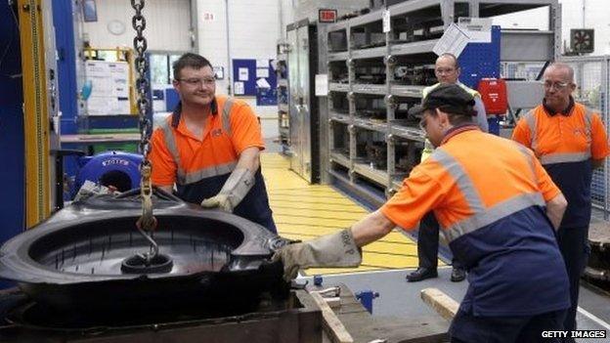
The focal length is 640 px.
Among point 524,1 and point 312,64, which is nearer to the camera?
point 524,1

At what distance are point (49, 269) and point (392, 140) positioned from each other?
5.44m

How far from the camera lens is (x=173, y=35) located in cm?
1628

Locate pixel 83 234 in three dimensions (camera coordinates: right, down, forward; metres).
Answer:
(-0.74, 0.21, 2.13)

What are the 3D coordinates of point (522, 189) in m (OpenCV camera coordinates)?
(0.76, 0.06, 2.22)

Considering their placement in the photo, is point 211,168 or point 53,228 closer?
point 53,228

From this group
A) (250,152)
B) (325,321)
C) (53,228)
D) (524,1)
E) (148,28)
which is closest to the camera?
(53,228)

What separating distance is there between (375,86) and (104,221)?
5.49 metres

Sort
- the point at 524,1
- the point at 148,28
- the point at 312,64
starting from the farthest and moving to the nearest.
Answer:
the point at 148,28 > the point at 312,64 > the point at 524,1

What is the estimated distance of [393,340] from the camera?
259cm

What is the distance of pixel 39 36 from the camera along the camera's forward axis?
2.80 metres

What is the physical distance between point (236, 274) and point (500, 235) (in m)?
0.99

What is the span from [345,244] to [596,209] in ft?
18.4

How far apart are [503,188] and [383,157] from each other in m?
5.74

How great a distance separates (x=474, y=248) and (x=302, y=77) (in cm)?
761

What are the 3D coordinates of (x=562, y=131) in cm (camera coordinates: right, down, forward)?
(151, -24, 375)

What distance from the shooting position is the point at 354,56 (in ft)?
26.0

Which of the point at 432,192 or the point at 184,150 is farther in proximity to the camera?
the point at 184,150

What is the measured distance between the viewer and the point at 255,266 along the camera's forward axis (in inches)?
67.7

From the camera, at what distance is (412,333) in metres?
2.70

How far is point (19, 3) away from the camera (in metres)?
2.77

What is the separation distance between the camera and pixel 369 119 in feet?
25.7

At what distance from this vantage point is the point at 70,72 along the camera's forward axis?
21.2 feet
